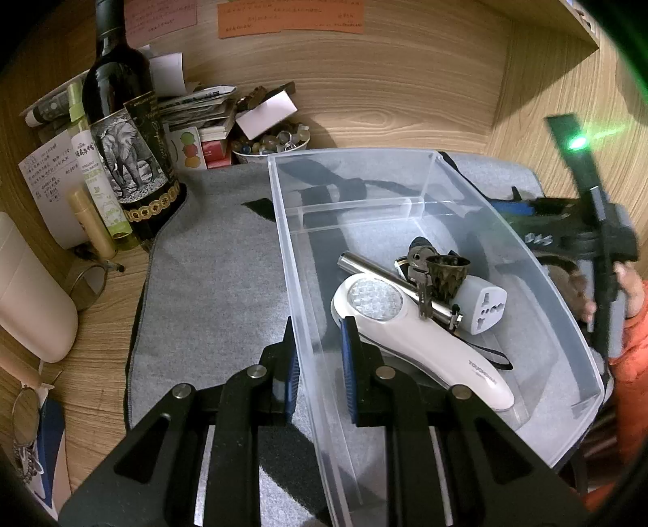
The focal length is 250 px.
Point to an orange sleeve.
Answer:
[633,378]

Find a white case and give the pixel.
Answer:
(28, 292)

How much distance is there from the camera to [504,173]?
34.1 centimetres

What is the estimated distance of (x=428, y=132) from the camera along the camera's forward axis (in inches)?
15.73

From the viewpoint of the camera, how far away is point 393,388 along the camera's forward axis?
0.068 metres

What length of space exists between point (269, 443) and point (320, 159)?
0.214m

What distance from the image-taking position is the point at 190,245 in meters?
0.216

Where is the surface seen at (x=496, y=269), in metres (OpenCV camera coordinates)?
(0.132, 0.005, 0.158)

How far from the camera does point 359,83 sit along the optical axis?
0.314 metres

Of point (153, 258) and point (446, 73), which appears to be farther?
point (446, 73)

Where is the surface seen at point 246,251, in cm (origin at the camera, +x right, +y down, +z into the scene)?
(-7.1, -1.0, 21.8)

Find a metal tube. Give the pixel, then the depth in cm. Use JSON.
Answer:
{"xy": [381, 276], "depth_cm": 15.8}

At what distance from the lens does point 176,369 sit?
0.144 meters

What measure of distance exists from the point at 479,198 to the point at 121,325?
1.092 feet

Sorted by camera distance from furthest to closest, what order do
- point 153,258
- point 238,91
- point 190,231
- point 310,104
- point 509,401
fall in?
point 310,104 > point 238,91 > point 190,231 > point 153,258 > point 509,401

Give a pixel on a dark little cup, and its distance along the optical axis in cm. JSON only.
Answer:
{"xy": [448, 272], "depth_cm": 15.2}

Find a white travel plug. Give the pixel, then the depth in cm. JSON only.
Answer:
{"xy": [486, 308], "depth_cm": 14.3}

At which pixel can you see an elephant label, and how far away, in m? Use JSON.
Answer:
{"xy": [126, 154], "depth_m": 0.142}

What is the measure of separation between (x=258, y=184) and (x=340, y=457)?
0.897 ft

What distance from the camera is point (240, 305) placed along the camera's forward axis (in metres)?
0.183

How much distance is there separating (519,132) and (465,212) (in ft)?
1.218

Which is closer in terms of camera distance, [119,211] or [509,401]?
[509,401]

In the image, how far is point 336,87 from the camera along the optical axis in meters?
0.314
